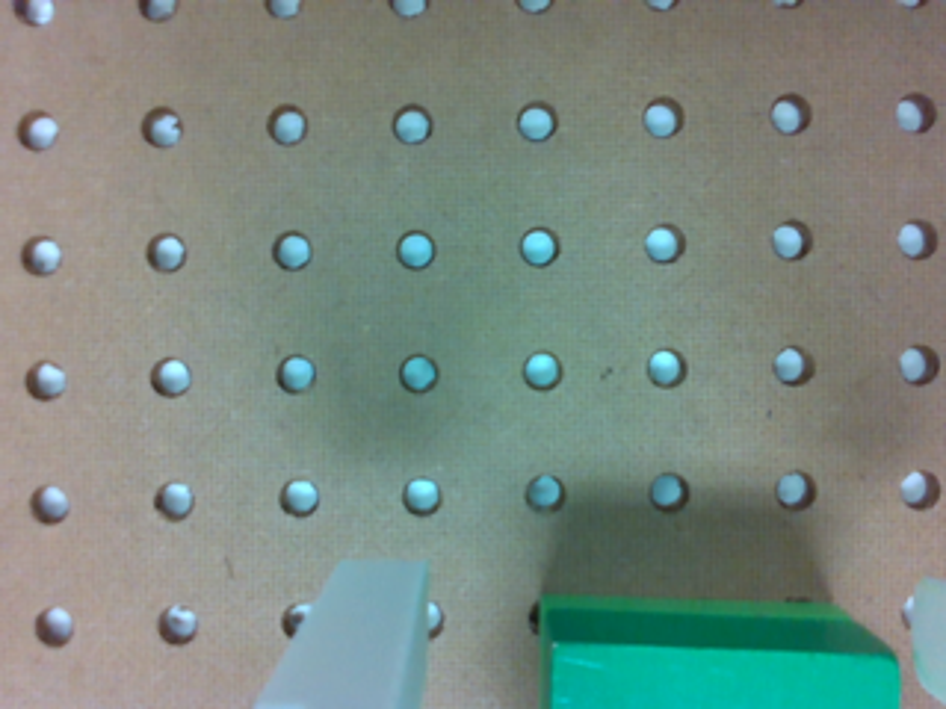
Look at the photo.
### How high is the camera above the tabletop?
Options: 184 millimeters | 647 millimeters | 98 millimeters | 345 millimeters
184 millimeters

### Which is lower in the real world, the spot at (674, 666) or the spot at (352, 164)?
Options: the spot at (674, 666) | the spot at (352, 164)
the spot at (352, 164)

